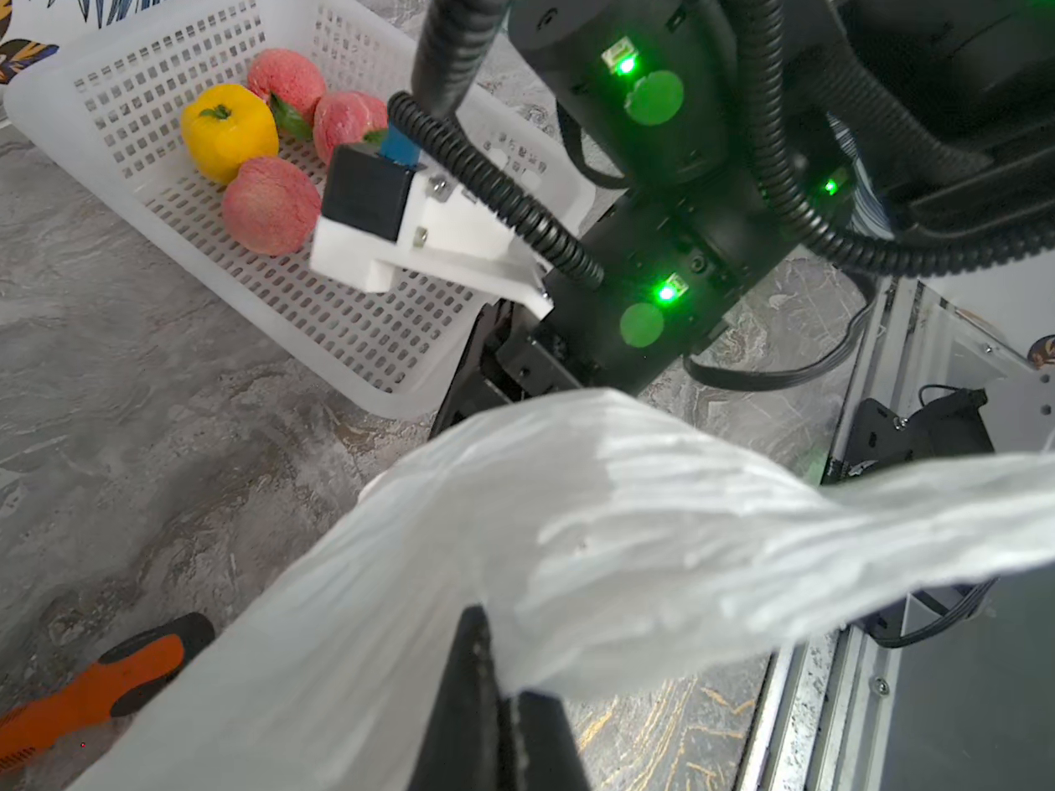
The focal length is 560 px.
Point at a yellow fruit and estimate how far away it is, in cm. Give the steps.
Position in the image: (226, 124)
Edge pixels: (189, 153), (268, 107)
Apparent size = sqrt((268 - 189)^2 + (153 - 107)^2) = 91 px
Actual size: about 6.9 cm
Distance = focal length * actual size / apparent size = 560 * 6.9 / 91 = 42.5 cm
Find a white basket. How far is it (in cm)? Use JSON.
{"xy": [98, 103], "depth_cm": 40.2}
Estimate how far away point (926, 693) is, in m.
0.427
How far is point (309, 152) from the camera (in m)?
0.526
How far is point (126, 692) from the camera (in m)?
0.295
